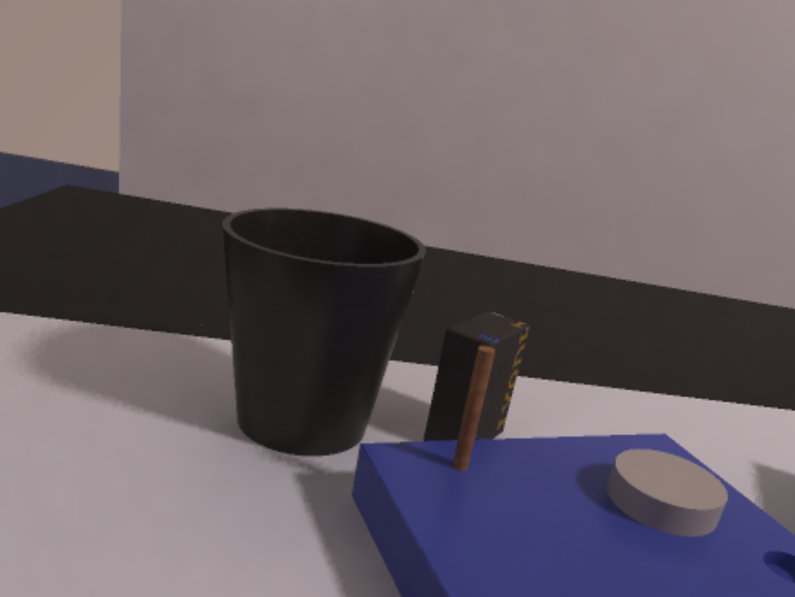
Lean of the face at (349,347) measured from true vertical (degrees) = 8
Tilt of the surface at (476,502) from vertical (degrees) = 90
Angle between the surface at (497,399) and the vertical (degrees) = 0
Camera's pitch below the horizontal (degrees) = 18
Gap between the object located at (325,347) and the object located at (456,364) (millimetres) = 19
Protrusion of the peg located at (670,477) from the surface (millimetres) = 11
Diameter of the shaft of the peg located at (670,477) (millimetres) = 40
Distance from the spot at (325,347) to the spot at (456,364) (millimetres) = 65
